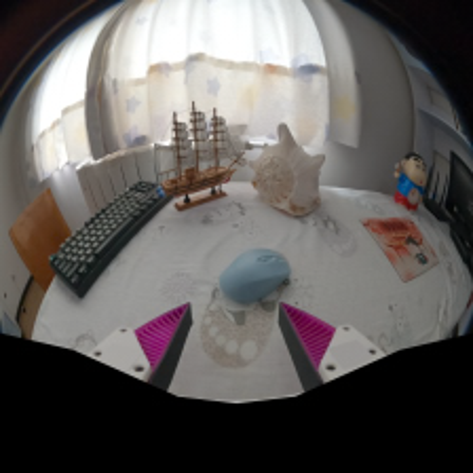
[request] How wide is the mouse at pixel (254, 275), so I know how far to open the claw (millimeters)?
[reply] 62 millimeters.
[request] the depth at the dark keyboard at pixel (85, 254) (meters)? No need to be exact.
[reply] 0.23 meters.
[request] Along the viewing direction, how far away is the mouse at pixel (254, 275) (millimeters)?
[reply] 228 millimeters.
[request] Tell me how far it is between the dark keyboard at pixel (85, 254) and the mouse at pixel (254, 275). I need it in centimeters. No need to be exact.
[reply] 28 centimeters.
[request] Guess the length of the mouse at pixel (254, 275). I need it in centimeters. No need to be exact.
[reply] 9 centimeters.
